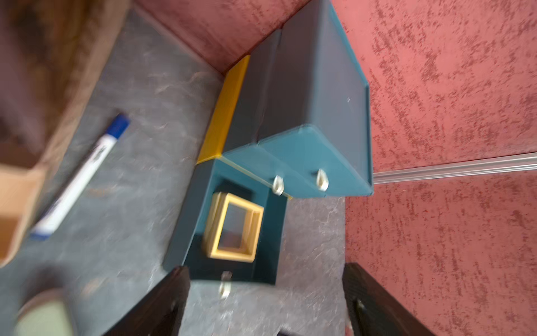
Is the gap between the fingertips and the white marker smaller than 0.48 meters? Yes or no?
=> Yes
